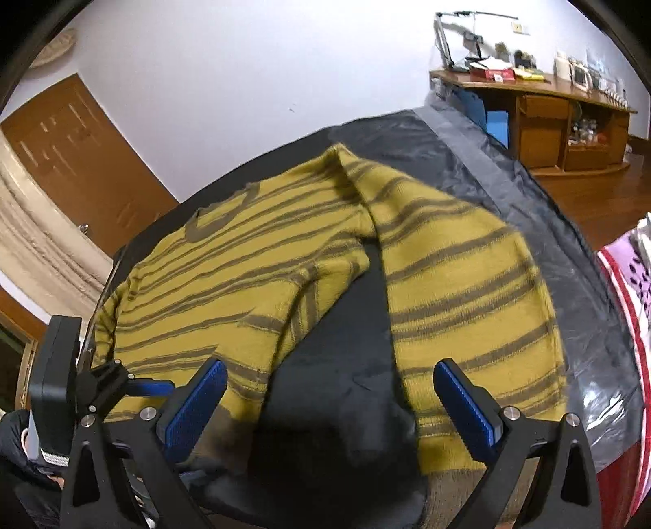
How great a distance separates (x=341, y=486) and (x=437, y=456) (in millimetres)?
76

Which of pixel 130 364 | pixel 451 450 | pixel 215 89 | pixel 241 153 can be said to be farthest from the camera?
pixel 241 153

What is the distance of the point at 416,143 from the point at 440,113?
167 millimetres

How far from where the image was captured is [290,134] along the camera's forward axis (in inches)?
57.89

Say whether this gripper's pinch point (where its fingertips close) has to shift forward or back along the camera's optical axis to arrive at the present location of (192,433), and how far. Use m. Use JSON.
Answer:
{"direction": "back", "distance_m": 0.057}

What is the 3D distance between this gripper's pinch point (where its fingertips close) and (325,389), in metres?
0.092

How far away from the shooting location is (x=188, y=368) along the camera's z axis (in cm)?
27.7

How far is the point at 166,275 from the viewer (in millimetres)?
433

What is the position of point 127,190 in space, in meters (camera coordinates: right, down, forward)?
(-1.472, -0.687, 1.297)

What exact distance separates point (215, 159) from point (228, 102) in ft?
1.491

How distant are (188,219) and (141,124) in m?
1.473

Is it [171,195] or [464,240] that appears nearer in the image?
[464,240]

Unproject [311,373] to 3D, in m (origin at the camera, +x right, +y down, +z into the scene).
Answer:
(-0.015, 0.081, 0.217)

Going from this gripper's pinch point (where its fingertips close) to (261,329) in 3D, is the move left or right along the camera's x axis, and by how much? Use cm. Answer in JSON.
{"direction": "left", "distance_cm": 6.1}

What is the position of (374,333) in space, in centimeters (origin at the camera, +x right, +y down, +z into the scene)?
(4.1, 4.4, 21.6)

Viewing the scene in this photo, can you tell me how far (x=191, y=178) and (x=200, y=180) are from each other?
0.080 metres

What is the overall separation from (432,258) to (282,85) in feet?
5.165

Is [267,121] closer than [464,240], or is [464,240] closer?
[464,240]

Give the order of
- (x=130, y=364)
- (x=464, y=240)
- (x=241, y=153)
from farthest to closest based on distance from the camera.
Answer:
(x=241, y=153), (x=130, y=364), (x=464, y=240)

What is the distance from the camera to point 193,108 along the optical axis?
3.817 feet

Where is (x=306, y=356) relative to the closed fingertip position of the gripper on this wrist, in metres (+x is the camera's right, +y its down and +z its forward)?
(-0.021, 0.031, 0.100)

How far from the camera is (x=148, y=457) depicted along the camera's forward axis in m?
0.043

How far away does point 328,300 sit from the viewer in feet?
0.806

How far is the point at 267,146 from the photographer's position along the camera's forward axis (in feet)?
4.971

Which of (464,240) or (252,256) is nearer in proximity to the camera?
(464,240)

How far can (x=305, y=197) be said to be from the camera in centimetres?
38.0

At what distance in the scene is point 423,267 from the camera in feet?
0.715
